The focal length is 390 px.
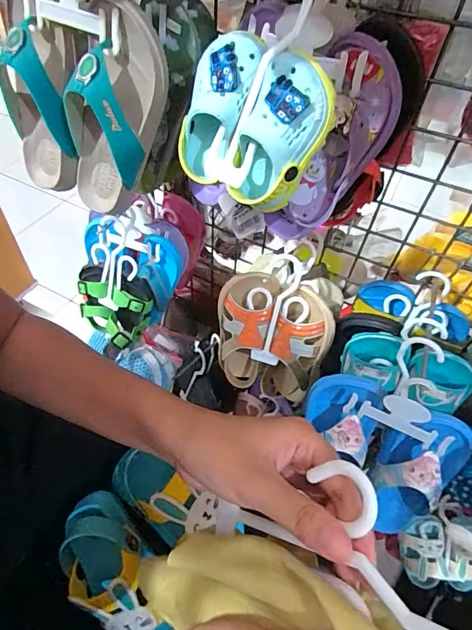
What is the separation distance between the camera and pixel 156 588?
276 millimetres

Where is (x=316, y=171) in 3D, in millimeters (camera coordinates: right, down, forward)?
(77, -138, 373)

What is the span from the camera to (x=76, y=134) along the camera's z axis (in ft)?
1.350

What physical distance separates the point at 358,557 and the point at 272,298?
15.35 inches

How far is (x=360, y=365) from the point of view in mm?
500

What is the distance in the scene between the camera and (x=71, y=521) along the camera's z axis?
34.6 centimetres

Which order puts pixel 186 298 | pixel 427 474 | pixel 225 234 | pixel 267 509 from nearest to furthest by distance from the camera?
pixel 267 509, pixel 427 474, pixel 225 234, pixel 186 298

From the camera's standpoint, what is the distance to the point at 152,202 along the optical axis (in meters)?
0.684

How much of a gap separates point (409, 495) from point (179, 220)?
1.742ft

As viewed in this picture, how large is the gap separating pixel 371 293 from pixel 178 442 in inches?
17.70

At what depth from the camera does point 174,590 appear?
0.263m

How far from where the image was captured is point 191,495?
13.86 inches

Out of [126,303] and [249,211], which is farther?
[126,303]

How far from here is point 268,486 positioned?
216mm

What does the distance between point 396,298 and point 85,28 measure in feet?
1.643

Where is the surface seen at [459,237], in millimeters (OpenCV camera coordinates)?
(305, -106, 543)

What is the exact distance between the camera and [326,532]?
201mm

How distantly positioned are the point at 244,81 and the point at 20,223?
1.587m

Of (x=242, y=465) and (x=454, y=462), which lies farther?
(x=454, y=462)

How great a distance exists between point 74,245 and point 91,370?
4.884 ft

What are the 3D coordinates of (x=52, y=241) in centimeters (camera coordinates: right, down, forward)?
(-77.4, -31.0, 161.3)

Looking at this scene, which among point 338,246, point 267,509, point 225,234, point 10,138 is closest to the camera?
point 267,509

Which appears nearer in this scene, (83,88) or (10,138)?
(83,88)
